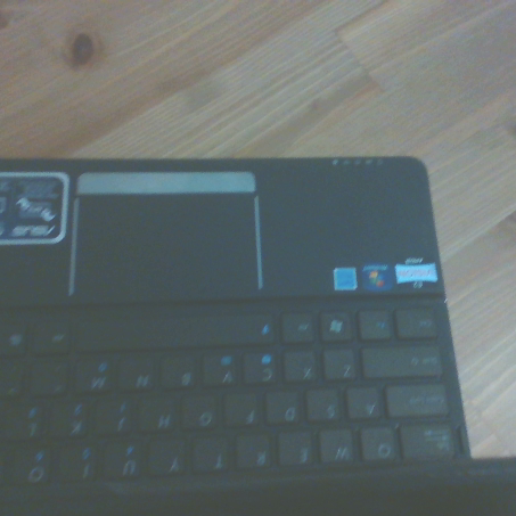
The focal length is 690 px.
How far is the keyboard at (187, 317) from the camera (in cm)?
32.7
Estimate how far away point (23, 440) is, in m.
0.289
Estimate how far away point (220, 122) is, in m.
0.362
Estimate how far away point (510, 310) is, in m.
0.348
